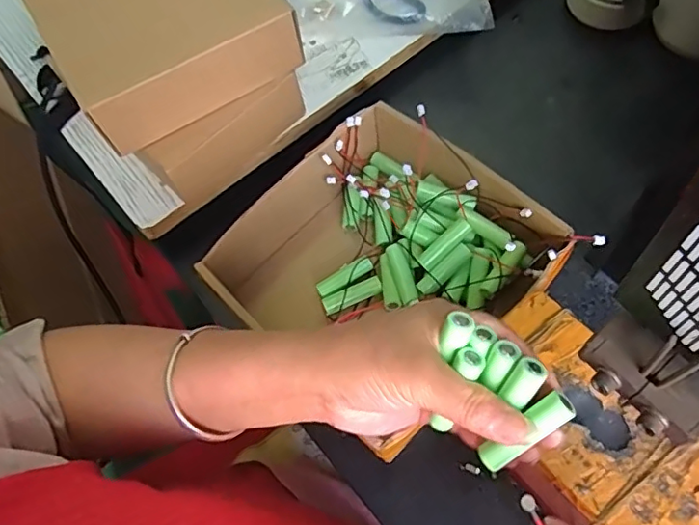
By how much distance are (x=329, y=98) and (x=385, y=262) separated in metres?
0.164

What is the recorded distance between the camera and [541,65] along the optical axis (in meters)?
0.551

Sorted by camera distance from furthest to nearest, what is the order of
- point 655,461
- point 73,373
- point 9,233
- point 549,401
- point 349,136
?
point 9,233 > point 349,136 > point 73,373 > point 655,461 > point 549,401

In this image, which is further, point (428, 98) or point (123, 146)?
point (428, 98)

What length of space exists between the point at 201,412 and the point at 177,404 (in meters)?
0.013

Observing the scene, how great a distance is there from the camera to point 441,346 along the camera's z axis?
10.64 inches

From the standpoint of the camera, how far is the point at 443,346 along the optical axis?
269 millimetres

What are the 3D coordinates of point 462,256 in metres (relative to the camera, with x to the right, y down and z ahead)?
(0.087, -0.005, 0.428)

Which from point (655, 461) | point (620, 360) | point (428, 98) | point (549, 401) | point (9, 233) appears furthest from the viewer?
point (9, 233)

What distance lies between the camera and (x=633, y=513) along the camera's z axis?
285mm

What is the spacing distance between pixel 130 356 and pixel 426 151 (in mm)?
268

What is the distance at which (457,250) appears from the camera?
42.9 cm

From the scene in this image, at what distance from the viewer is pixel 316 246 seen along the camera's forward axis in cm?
49.0

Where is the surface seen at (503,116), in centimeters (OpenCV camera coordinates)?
(15.0, -14.1, 54.0)

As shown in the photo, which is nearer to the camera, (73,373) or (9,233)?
(73,373)

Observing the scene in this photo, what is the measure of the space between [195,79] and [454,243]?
0.737ft

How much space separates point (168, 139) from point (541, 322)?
1.008ft

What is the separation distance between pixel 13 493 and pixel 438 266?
11.50 inches

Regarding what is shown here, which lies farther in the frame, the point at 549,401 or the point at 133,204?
the point at 133,204

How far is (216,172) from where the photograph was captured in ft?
1.571

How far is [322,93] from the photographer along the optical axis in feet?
1.699

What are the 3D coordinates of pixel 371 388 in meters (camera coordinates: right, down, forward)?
(0.011, 0.059, 0.265)

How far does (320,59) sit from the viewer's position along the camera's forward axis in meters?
0.540
